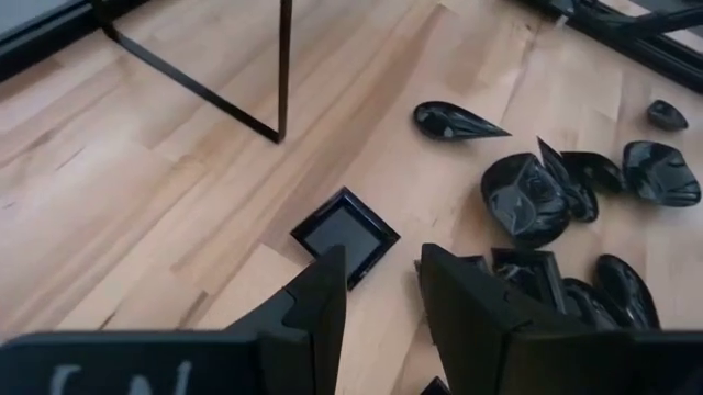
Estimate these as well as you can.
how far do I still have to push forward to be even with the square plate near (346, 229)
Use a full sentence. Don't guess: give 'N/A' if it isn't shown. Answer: The fingertips would come level with the square plate near (346, 229) after a forward move of 6.4 inches.
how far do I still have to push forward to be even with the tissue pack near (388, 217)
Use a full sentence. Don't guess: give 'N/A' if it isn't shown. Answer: N/A
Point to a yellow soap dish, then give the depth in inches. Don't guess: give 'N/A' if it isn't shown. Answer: N/A
